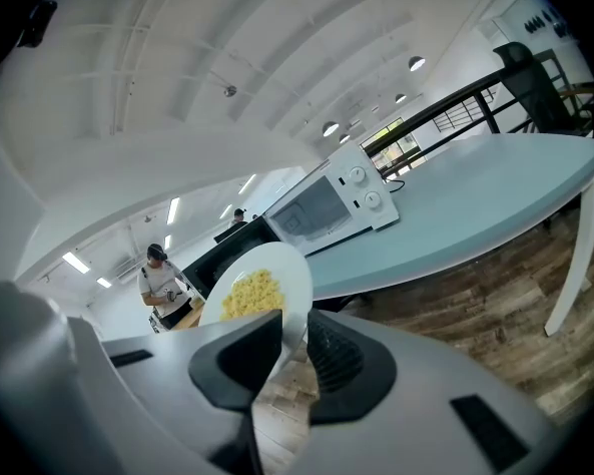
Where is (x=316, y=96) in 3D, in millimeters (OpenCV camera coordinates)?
(558, -3947, 3288)

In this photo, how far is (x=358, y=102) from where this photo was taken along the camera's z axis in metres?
3.777

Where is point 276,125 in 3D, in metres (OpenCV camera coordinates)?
(-0.574, -3.260, 3.772)

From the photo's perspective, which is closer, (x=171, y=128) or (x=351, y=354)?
(x=351, y=354)

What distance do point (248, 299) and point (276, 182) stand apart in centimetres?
582.9

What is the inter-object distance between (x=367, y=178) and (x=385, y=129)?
252.14 inches

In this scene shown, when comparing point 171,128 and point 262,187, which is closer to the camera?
point 171,128

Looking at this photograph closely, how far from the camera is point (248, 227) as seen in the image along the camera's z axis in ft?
1.787

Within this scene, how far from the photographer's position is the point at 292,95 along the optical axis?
2989mm

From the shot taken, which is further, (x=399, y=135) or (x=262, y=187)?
(x=262, y=187)

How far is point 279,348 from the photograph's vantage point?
0.099 m

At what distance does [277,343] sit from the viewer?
97 millimetres

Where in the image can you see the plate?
(289, 274)

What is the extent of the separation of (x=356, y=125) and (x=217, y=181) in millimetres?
5327

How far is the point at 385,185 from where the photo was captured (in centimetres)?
36.1

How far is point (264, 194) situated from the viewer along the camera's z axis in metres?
5.621

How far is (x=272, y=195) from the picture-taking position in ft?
18.275

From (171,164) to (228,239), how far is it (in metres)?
2.437
